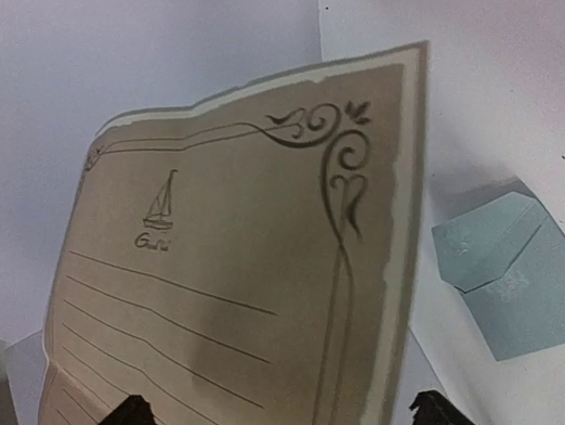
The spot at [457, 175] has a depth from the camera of 32 cm.
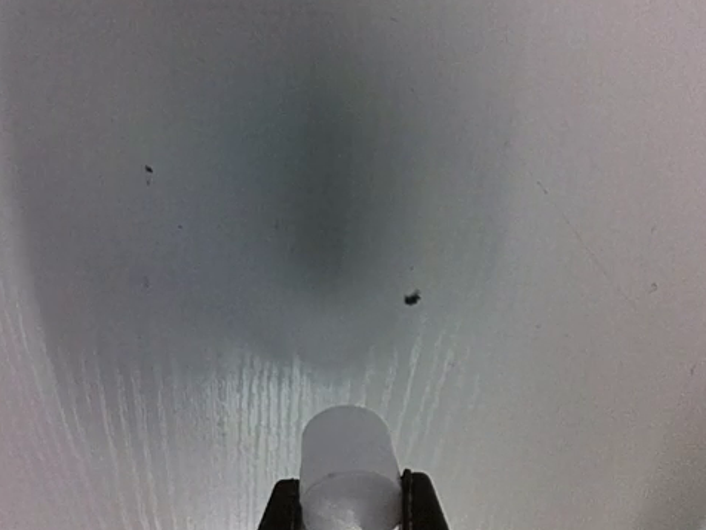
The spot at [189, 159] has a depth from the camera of 10 cm.
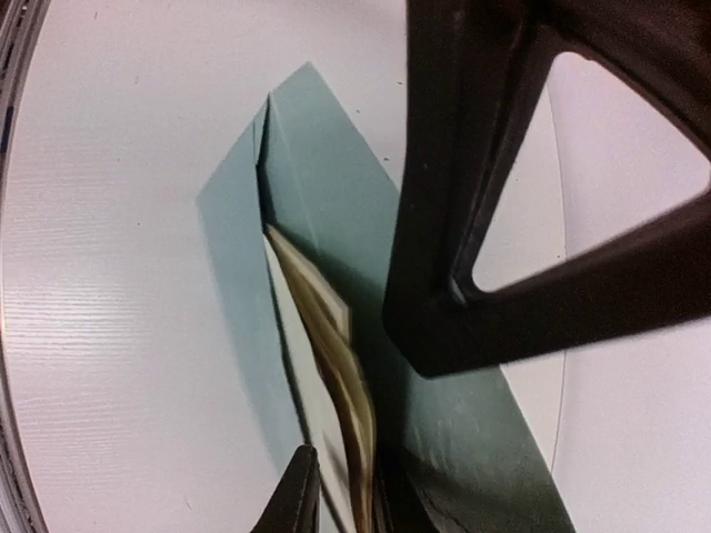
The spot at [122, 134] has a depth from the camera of 27 cm.
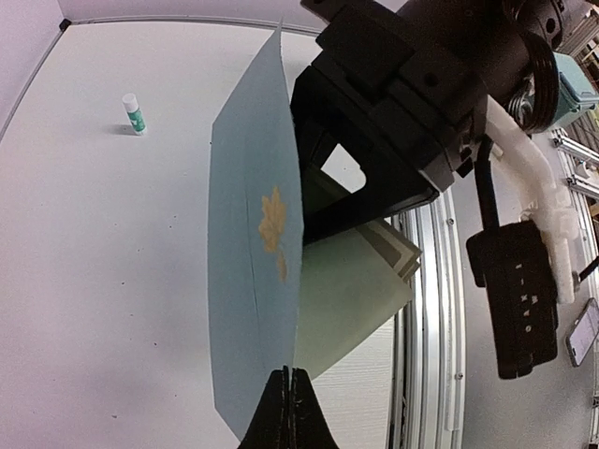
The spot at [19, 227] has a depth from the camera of 37 cm.
